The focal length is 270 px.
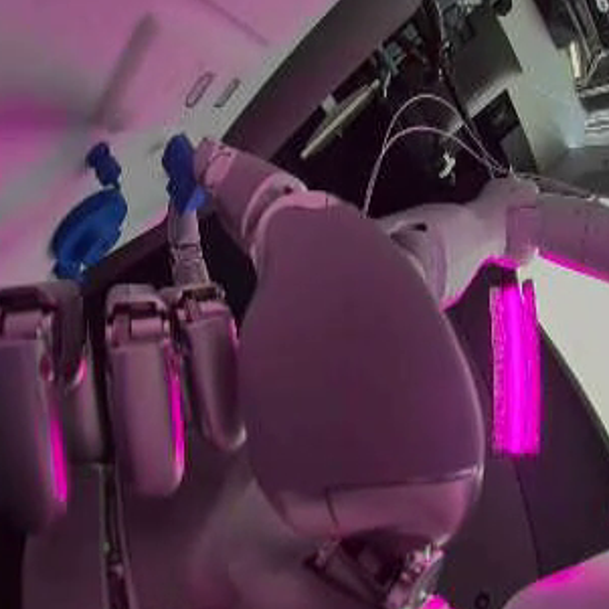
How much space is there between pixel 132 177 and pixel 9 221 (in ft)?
0.308

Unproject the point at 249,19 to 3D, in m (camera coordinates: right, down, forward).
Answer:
(-0.024, -0.119, 0.109)

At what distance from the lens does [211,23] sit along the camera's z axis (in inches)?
3.60

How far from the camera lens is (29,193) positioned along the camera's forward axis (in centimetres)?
7.6

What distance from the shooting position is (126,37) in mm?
63

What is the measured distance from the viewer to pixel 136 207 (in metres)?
0.202

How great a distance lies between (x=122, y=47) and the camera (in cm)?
6.5

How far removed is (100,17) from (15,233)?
0.100 meters

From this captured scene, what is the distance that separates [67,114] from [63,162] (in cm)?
2.8

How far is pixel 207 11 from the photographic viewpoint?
8.3 cm

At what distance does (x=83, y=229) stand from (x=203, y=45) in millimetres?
116

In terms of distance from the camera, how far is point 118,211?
0.152 metres

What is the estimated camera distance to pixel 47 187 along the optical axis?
8.5cm

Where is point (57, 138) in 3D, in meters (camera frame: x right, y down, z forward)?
(-0.098, -0.052, 0.071)

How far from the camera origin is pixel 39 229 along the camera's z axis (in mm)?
100

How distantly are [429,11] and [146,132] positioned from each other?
0.623 metres

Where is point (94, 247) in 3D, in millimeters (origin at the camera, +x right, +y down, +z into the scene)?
(-141, -28, 147)
